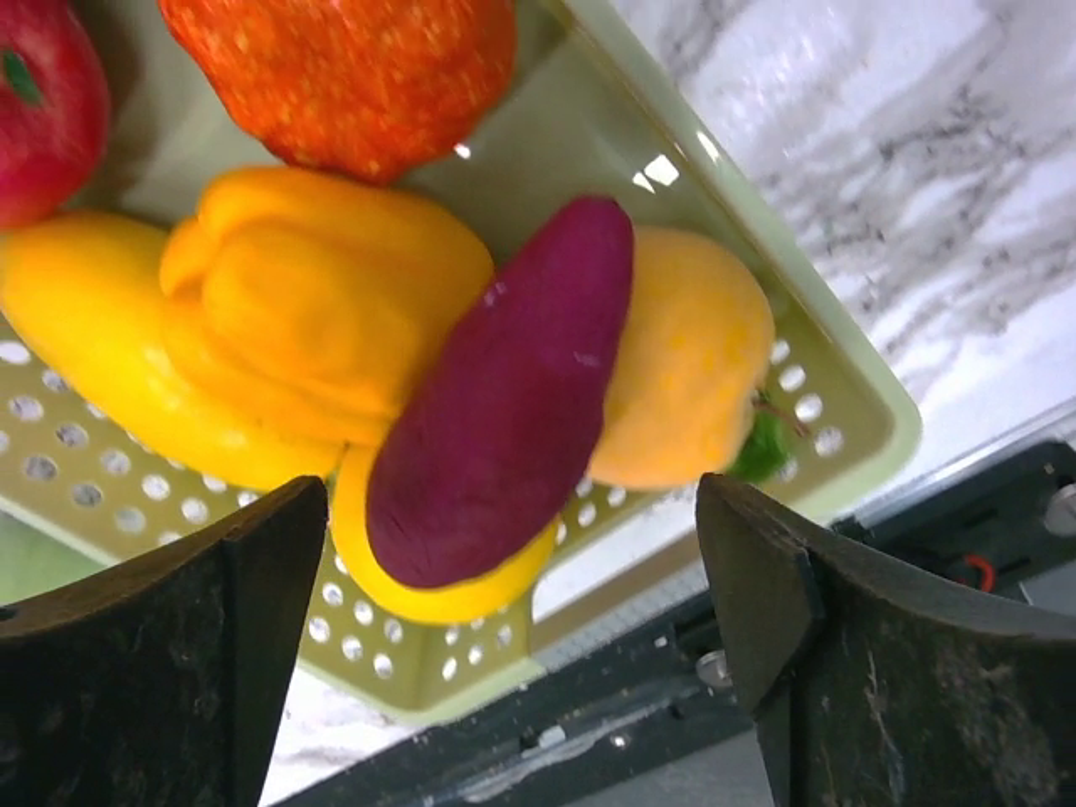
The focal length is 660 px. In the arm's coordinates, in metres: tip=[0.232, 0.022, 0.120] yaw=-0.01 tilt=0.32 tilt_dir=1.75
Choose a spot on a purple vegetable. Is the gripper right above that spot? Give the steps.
Purple vegetable: pixel (505, 404)
Going straight down, the gripper lands at: (510, 487)
Error right in the image ≈ 0.000 m
Error up in the image ≈ 0.022 m
Image right, in the arm's axes = (cos(yaw), sin(yaw)) = (cos(-0.01), sin(-0.01)) = (1.000, -0.010)
Image up, in the arm's axes = (-sin(yaw), cos(yaw)) = (0.010, 1.000)
Move = error right * image right + error up * image up = 0.000 * (1.000, -0.010) + 0.022 * (0.010, 1.000) = (0.000, 0.022) m
New position = tip + move = (0.232, 0.022) + (0.000, 0.022) = (0.232, 0.044) m
Length of the move = sqrt(0.000^2 + 0.022^2) = 0.022 m
Lined up (within 0.02 m)? 0.022 >= 0.02, so no
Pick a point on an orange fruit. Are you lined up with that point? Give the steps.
Orange fruit: pixel (352, 69)
Going straight down, the gripper lands at: (510, 487)
Error right in the image ≈ -0.037 m
Error up in the image ≈ 0.080 m
Image right, in the arm's axes = (cos(yaw), sin(yaw)) = (cos(-0.01), sin(-0.01)) = (1.000, -0.010)
Image up, in the arm's axes = (-sin(yaw), cos(yaw)) = (0.010, 1.000)
Move = error right * image right + error up * image up = -0.037 * (1.000, -0.010) + 0.080 * (0.010, 1.000) = (-0.036, 0.080) m
New position = tip + move = (0.232, 0.022) + (-0.036, 0.080) = (0.196, 0.102) m
Length of the move = sqrt((-0.036)^2 + 0.080^2) = 0.088 m
Lined up (within 0.02 m)? 0.088 >= 0.02, so no
